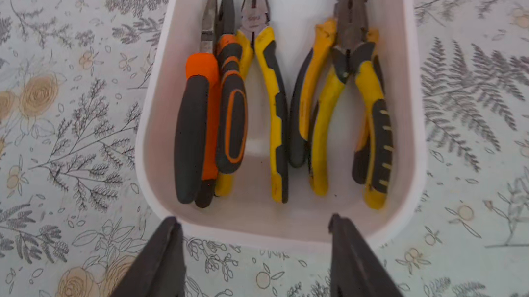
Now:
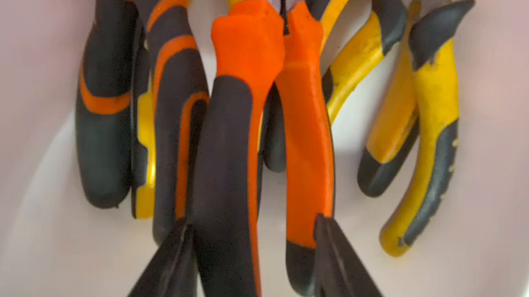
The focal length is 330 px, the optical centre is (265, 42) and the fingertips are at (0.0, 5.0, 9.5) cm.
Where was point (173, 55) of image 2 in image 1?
[229, 75]
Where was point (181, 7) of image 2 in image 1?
[235, 62]
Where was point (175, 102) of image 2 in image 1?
[228, 92]
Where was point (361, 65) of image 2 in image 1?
[328, 87]
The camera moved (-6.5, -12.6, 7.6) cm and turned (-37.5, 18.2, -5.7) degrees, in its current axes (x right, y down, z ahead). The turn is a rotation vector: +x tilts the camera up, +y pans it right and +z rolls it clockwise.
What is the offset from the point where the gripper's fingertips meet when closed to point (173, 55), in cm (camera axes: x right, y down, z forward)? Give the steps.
Same point in image 1: (229, 75)
Lens distortion: small
Corrected for the turn = (229, 75) rotated by (37.5, -18.2, 5.7) degrees = (102, -186)
Parallax in y = -186 - 55 = -241 px
Pixels from centre = -186 - 42 = -228 px
Depth = (focal length × move down - pixels from centre × move ahead) / parallax = (330 × (-12.6) - (-228) × 7.6) / (-241) = (-4158 - (-1732.8)) / (-241) = -2425.2 / (-241) = 10.1 cm
Right of the camera = (x - centre x) × depth / focal length = (173 - 265) × 10.1 / 330 = -2.8 cm
Down from the camera = (y - centre y) × depth / focal length = (55 - 42) × 10.1 / 330 = 0.4 cm
From the fingertips = (right, down, depth) - fingertips = (-2.8, 0.4, 10.1) - (0.0, 5.0, 9.5) = (-2.8, -4.6, 0.6) cm
If I closed now, would that point be between the fingertips? no
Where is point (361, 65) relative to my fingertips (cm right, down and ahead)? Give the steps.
Same point in image 1: (328, 87)
Lens distortion: small
Corrected for the turn = (328, 87) rotated by (37.5, -18.2, 5.7) degrees = (226, -146)
Parallax in y = -146 - 65 = -211 px
Pixels from centre = -146 - 42 = -188 px
Depth = (focal length × move down - pixels from centre × move ahead) / parallax = (330 × (-12.6) - (-188) × 7.6) / (-211) = (-4158 - (-1428.8)) / (-211) = -2729.2 / (-211) = 12.9 cm
Right of the camera = (x - centre x) × depth / focal length = (361 - 265) × 12.9 / 330 = 3.8 cm
Down from the camera = (y - centre y) × depth / focal length = (65 - 42) × 12.9 / 330 = 0.9 cm
From the fingertips = (right, down, depth) - fingertips = (3.8, 0.9, 12.9) - (0.0, 5.0, 9.5) = (3.8, -4.1, 3.4) cm
If I closed now, would that point be between the fingertips? no
